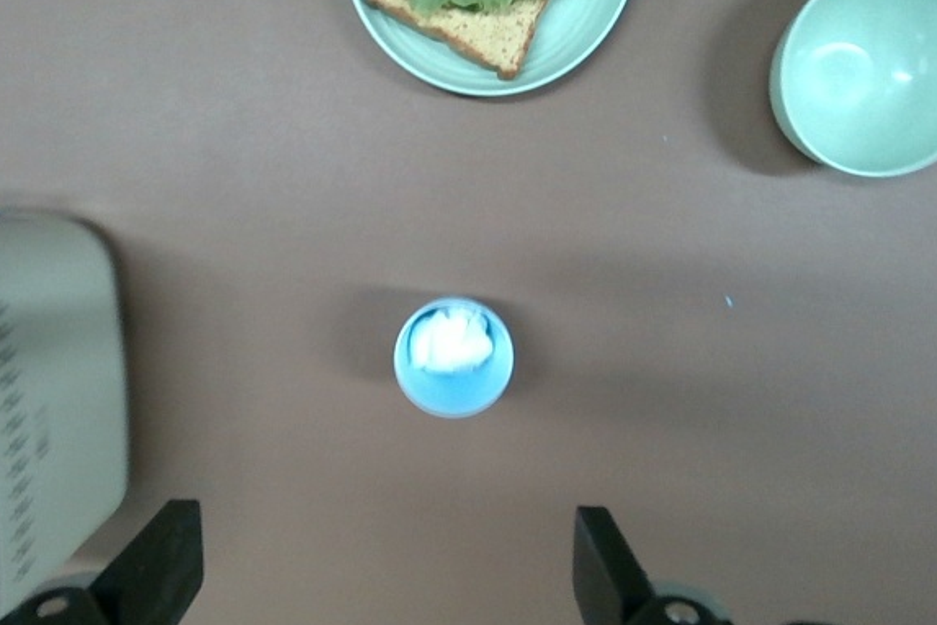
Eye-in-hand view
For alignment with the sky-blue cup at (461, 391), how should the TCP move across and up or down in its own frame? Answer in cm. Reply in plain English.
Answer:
In the tool frame, pointing the fingers straight at the sky-blue cup at (461, 391) calls for a shift of 3.3 cm right and 2.8 cm down.
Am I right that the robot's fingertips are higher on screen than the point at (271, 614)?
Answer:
Yes.
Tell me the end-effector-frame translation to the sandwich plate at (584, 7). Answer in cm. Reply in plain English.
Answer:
Looks like 11.8 cm right, 24.0 cm up and 29.6 cm forward.
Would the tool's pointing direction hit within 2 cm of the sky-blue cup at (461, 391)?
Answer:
no
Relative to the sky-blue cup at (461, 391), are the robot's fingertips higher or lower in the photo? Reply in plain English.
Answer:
The robot's fingertips are lower in the photo.
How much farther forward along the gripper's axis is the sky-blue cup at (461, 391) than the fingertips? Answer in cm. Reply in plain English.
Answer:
28.7 cm ahead.
